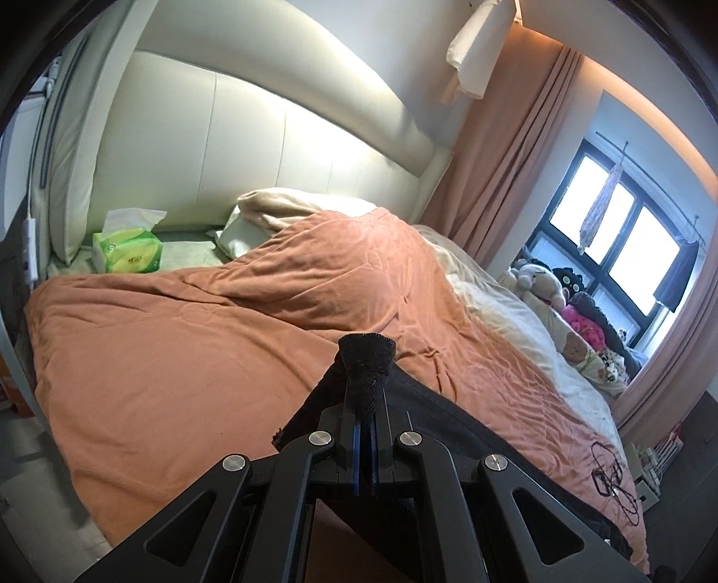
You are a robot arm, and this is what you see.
Find out if the surface at (536, 378) is farther than 0.3 m from the camera
a. No b. Yes

b

What distance separates the surface at (228, 306) from the camera?
a. 0.28 m b. 0.43 m c. 0.18 m

b

Estimate the camera's range to the green tissue pack at (128, 251).
a. 0.33 m b. 0.17 m c. 0.61 m d. 1.14 m

a

Which is closer to the camera if you compare the surface at (357, 138) and the surface at (421, 352)?
a. the surface at (357, 138) b. the surface at (421, 352)

b

If you measured straight from the surface at (421, 352) to the green tissue pack at (128, 251) with a ruler, what would you get?
a. 0.31 m b. 0.43 m c. 0.85 m d. 0.60 m

d

What's the z-distance of the surface at (272, 380) from the camera?
a. 0.37 m b. 0.24 m

a

